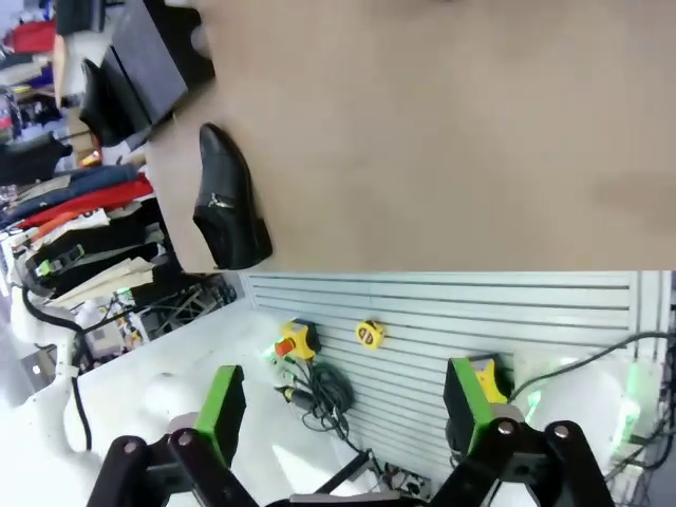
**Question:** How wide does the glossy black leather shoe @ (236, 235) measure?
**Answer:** Approx. 10.5 cm.

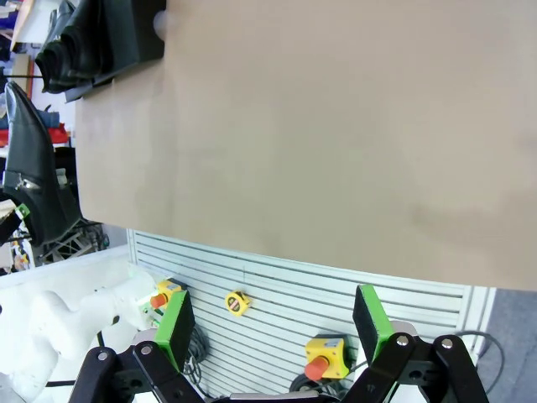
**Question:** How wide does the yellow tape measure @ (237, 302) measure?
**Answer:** Approx. 5.5 cm.

